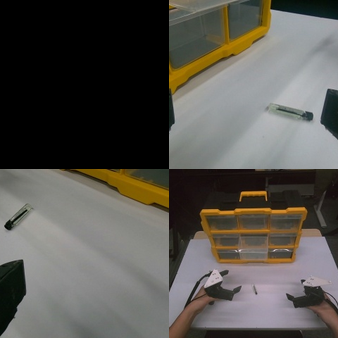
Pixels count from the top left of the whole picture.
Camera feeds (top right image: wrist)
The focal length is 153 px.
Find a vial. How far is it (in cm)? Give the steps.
Position in the image: (290, 111)
Edges: (268, 106), (312, 117)
Size in the image = √((312 − 268)² + (117 − 106)²) = 45 px
Real size ≈ 5.3 cm
Depth = focal length × real size / size in the image = 153 × 5.3 / 45 = 18.0 cm
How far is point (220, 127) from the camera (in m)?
0.183
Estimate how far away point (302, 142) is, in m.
0.166
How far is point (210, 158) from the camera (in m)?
0.156
